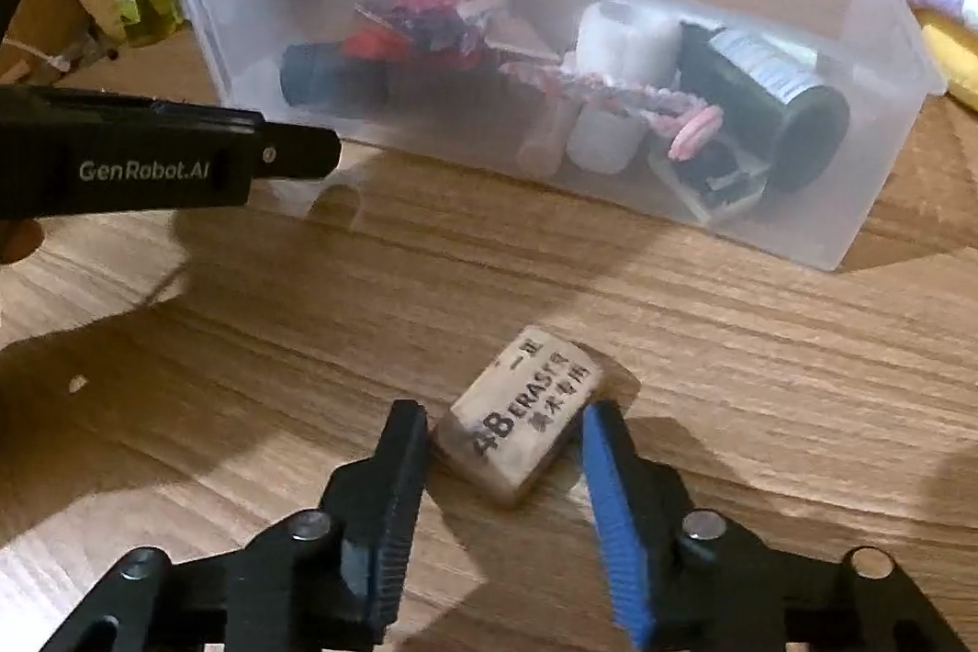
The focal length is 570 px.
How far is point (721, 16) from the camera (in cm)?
11.8
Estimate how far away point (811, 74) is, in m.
0.117
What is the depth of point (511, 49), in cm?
15.3
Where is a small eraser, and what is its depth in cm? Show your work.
Position in the image: (507, 425)
Endpoints: (478, 377), (561, 444)
Size in pixels = √((561 − 478)² + (444 − 377)²) = 107 px
Real size ≈ 2.4 cm
Depth = focal length × real size / size in pixels = 570 × 2.4 / 107 = 12.8 cm
